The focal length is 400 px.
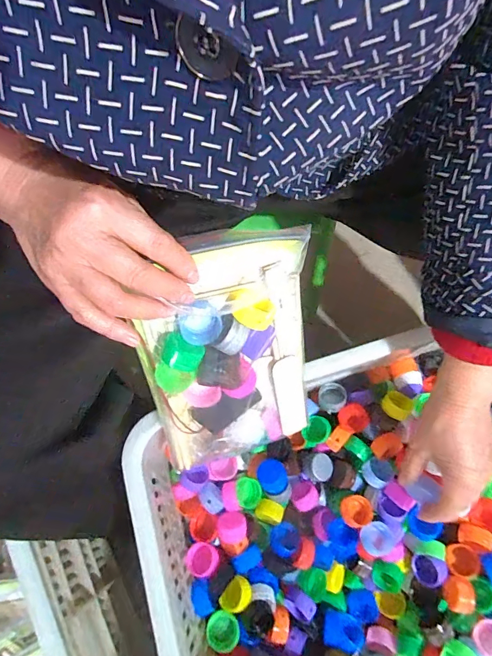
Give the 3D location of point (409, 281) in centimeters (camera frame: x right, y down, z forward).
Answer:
(30.4, -8.7, 75.0)

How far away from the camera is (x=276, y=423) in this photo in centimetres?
39.7

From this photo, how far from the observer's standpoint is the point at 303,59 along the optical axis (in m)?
0.16

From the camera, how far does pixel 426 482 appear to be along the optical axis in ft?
1.37

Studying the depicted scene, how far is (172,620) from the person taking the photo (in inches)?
13.23

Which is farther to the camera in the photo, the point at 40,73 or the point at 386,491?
the point at 386,491

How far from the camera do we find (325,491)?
0.48 metres

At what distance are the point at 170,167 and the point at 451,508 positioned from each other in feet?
1.23

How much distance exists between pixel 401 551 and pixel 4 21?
55.0cm

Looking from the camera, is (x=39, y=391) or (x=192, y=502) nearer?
(x=39, y=391)

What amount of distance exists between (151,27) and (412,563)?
1.738ft

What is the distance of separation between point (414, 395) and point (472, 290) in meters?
0.20

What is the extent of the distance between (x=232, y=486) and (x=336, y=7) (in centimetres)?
44.4

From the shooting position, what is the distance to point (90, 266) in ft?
0.80

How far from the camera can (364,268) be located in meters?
0.78

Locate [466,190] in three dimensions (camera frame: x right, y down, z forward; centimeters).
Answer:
(15.6, -9.7, 28.3)

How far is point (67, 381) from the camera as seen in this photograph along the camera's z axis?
334 mm

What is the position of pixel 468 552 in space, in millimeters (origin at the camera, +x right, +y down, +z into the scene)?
(238, 241, 434)

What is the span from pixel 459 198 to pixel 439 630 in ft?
1.41

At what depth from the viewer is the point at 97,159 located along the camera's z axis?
0.598ft

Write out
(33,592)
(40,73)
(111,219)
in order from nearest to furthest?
(40,73) → (111,219) → (33,592)

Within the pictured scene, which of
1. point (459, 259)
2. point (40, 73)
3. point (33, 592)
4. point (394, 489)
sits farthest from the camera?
point (394, 489)
